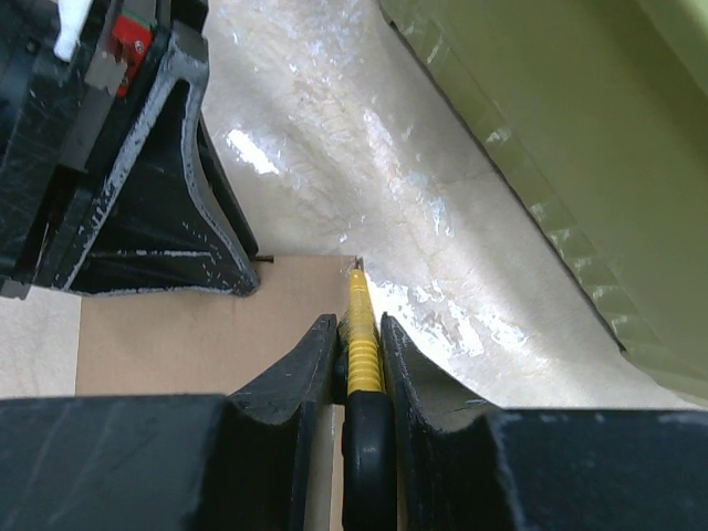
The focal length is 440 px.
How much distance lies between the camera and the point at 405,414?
0.066 metres

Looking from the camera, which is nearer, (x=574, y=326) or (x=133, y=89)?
(x=133, y=89)

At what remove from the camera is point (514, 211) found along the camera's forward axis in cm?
25.6

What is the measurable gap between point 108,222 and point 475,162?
0.638 feet

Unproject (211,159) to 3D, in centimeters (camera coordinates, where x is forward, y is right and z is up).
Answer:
(17.5, -6.1, 4.5)

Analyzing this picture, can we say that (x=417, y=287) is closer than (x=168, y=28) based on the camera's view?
No

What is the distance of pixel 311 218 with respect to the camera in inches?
9.73

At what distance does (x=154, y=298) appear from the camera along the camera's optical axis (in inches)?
8.22

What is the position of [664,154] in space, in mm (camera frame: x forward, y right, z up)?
(124, 87, 34)

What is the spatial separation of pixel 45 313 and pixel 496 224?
10.06 inches

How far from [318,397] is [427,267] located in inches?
7.03

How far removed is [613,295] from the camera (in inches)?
8.13

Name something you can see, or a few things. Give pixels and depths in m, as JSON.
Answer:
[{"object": "yellow utility knife", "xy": [360, 321], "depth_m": 0.135}]

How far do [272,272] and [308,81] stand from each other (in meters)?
0.121

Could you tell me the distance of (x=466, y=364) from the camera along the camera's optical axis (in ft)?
0.808

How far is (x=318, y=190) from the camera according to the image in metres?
0.249

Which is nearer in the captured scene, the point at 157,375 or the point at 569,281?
the point at 157,375

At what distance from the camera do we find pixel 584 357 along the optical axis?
0.251 meters
